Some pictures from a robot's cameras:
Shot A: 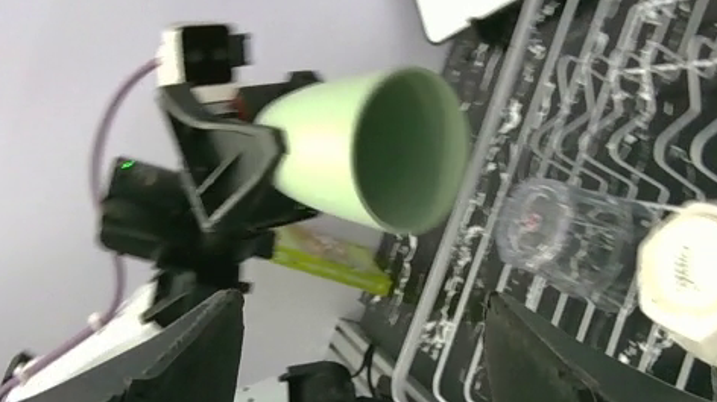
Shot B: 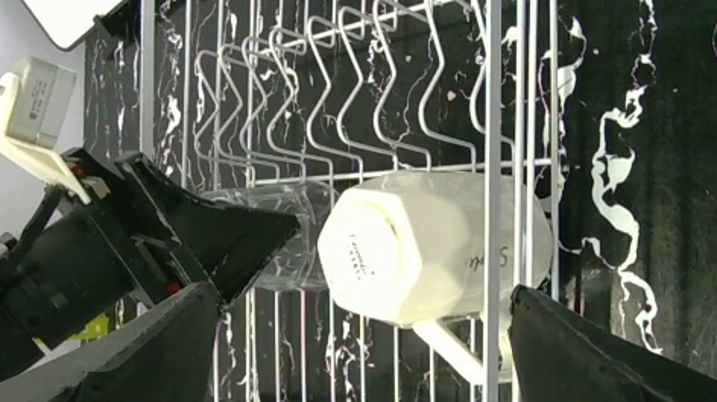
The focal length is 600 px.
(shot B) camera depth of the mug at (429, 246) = 25.7 centimeters
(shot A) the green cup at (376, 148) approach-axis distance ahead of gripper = 15.9 centimeters
